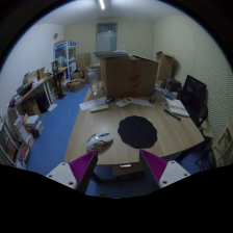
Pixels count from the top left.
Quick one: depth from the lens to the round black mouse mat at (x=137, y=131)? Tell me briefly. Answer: 436 millimetres or so.
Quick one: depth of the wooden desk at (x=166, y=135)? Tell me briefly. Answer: 412 millimetres or so.
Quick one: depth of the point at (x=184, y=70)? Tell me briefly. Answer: 1449 millimetres or so.
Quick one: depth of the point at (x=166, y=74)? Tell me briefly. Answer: 1907 millimetres or so.
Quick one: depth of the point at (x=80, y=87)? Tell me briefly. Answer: 2647 millimetres or so.
